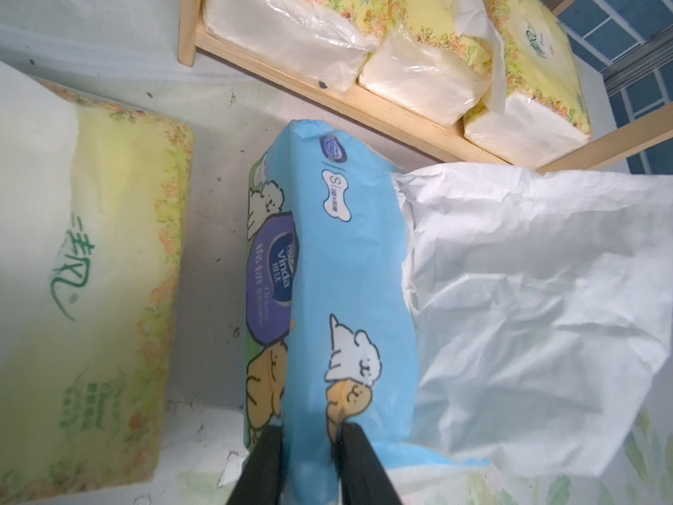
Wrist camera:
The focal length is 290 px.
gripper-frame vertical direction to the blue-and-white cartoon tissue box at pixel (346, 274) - up
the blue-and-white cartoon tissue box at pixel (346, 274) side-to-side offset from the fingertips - 1 cm to the right
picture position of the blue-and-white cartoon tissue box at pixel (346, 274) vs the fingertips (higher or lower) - higher
